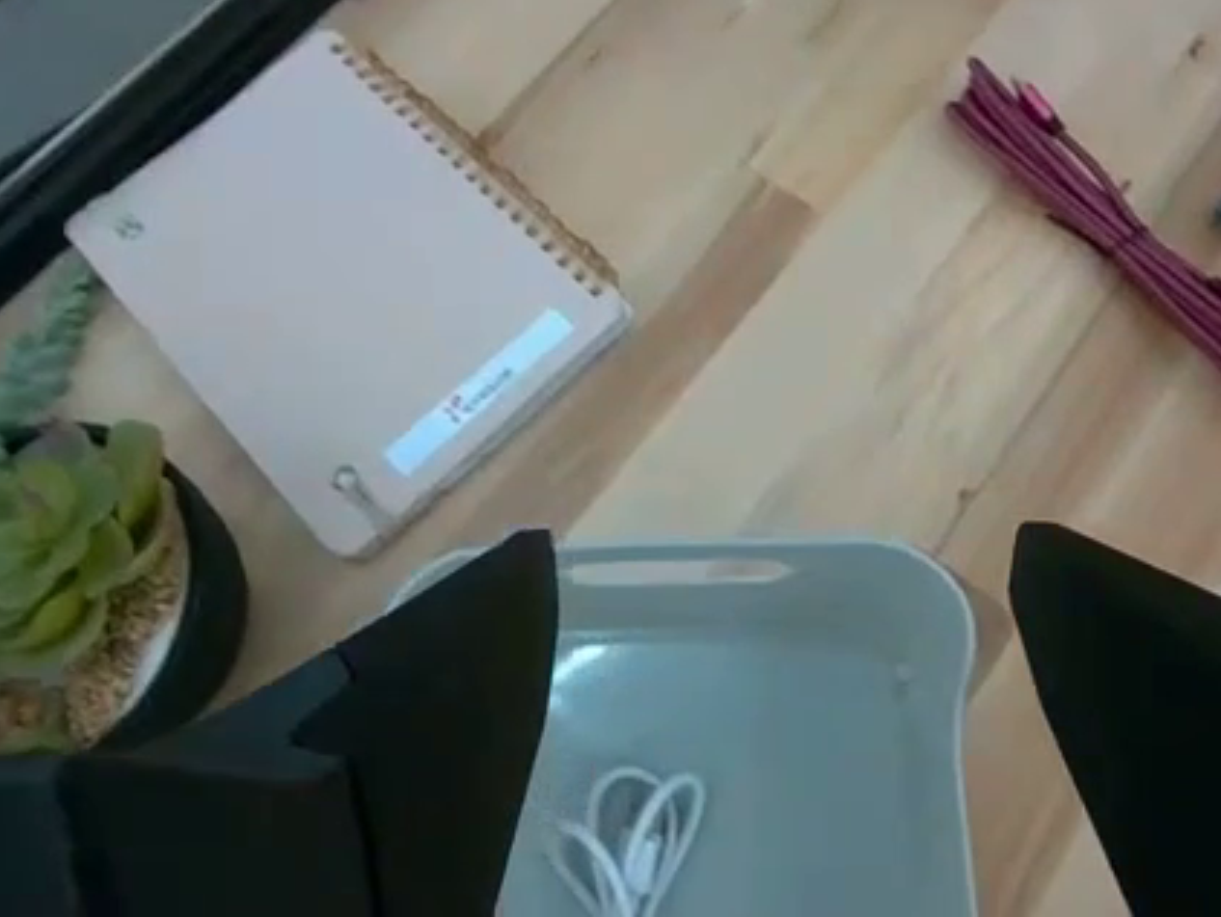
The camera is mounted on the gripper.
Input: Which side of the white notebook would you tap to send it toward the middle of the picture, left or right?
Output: left
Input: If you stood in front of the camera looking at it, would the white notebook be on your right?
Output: yes
